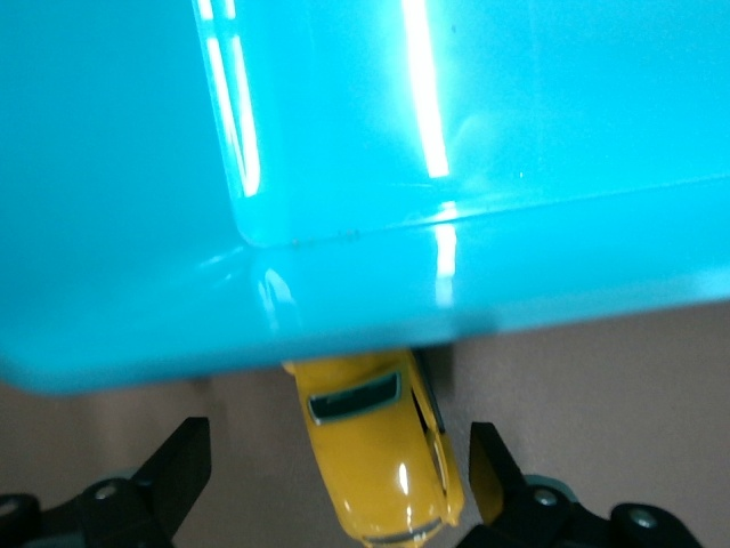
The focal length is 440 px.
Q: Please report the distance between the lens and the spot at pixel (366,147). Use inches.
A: 6.0 inches
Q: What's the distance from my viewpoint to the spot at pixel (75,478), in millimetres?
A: 178 millimetres
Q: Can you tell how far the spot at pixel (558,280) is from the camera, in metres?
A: 0.070 metres
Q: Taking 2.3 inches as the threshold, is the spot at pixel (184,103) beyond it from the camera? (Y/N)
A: Y
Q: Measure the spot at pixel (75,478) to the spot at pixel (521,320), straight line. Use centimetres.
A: 19.6 centimetres
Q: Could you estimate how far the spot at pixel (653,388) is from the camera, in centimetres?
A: 16.7 centimetres
